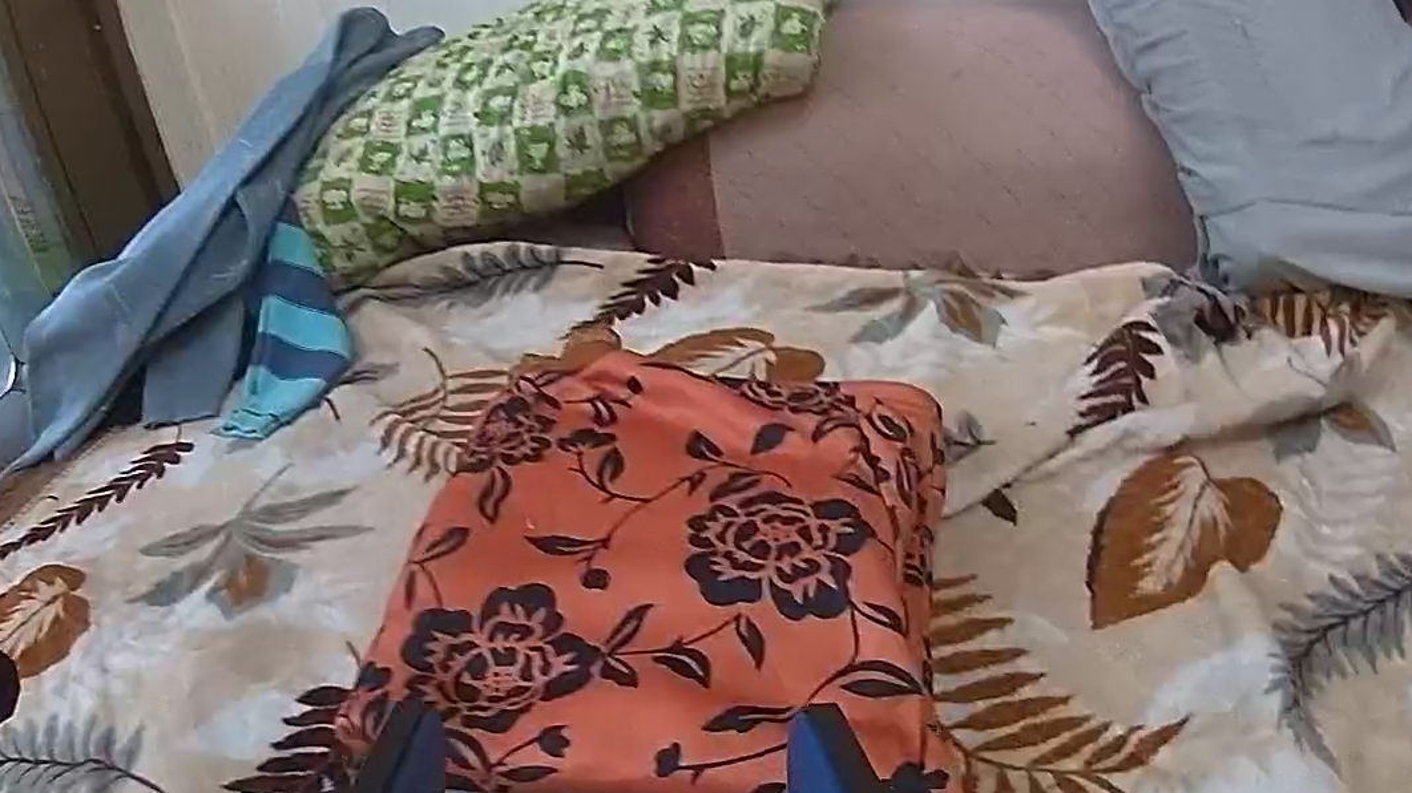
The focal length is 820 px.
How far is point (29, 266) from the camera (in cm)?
95.1
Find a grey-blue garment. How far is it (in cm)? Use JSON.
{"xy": [162, 310], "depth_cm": 64.3}
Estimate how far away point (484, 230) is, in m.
0.716
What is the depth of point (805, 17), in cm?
57.5
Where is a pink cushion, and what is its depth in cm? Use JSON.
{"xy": [989, 137], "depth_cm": 60.6}
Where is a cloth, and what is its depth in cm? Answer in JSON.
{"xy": [657, 562], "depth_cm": 34.4}
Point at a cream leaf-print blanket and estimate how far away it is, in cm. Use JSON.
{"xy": [1277, 622], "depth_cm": 29.5}
